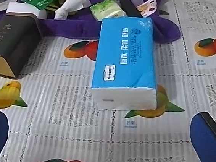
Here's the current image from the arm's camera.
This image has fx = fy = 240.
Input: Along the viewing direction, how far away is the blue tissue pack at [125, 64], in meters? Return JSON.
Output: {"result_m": 0.328}
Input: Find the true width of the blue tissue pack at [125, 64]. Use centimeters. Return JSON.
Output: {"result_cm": 8.6}
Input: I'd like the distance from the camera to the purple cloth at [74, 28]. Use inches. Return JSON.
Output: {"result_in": 18.0}
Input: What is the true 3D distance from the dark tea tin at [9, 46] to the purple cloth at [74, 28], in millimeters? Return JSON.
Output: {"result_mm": 134}
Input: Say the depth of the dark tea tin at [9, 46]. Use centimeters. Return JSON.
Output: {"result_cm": 38.8}
